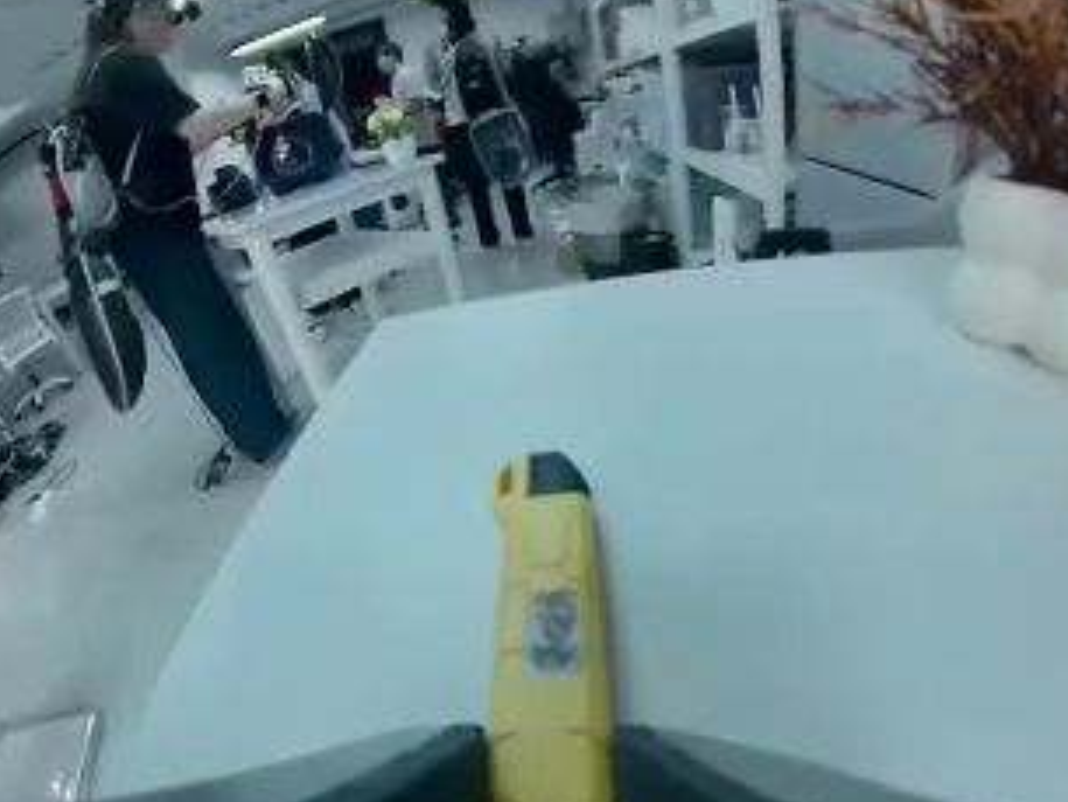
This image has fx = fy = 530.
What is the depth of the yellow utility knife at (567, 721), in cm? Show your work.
Physical size: about 2.7 cm
Edge pixels: (488, 721), (611, 721)
Size in pixels = 611 - 488 = 123 px
Depth = focal length * physical size / size in pixels = 530 * 2.7 / 123 = 11.6 cm
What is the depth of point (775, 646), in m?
0.134
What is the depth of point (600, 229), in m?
2.259
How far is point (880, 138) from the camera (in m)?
0.759
